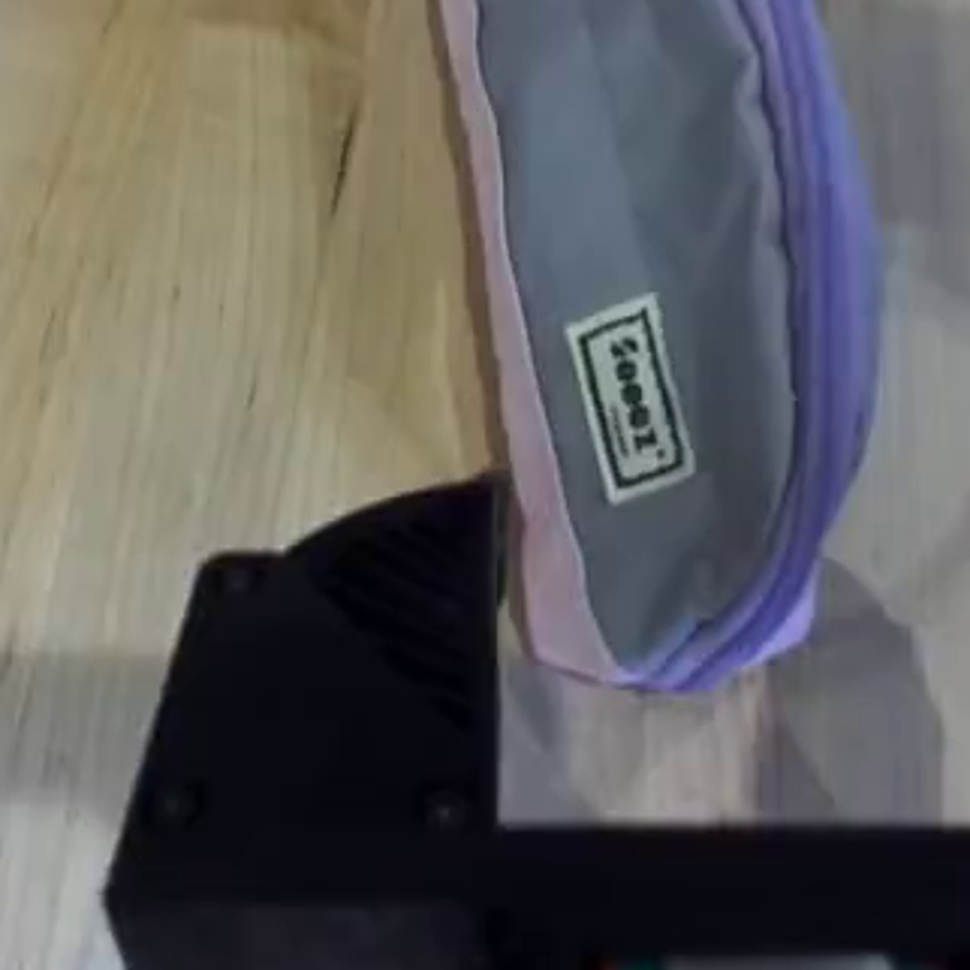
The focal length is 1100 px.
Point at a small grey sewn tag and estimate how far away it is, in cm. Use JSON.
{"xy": [631, 405], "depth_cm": 22.4}
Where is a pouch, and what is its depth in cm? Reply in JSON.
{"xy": [673, 200], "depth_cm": 22.2}
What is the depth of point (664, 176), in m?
0.223
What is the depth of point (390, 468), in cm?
26.8
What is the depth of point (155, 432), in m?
0.259
